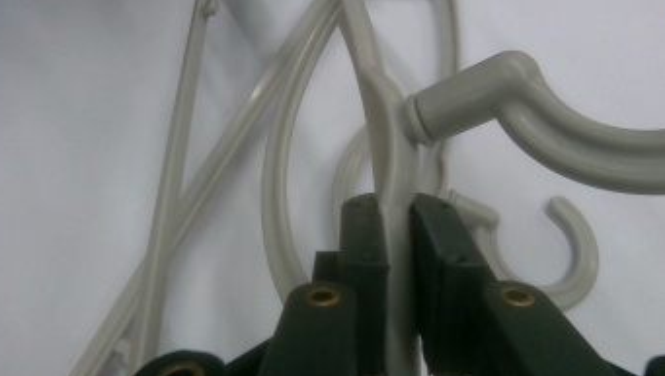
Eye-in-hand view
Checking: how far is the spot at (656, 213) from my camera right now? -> about 21.6 centimetres
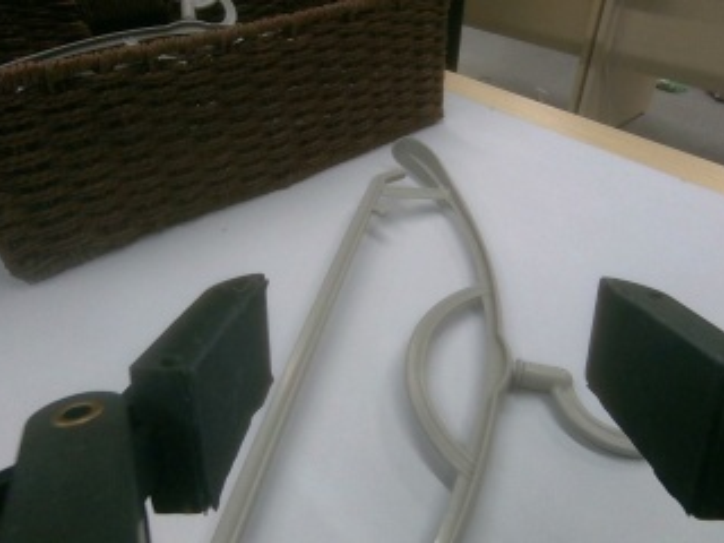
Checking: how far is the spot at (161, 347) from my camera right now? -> about 7.4 centimetres
